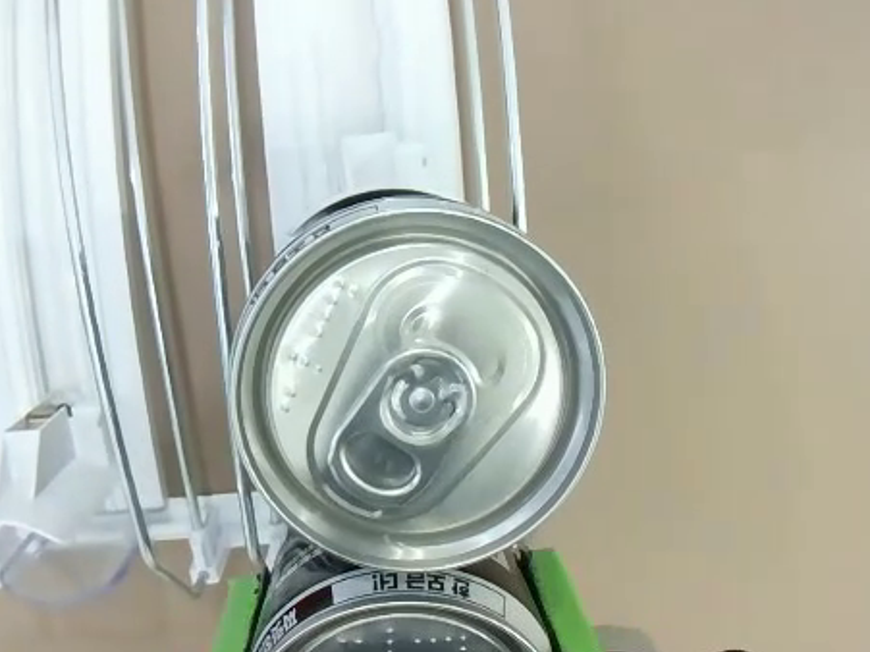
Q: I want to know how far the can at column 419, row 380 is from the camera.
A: 3.9in
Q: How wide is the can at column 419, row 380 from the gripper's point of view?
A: 2.2in
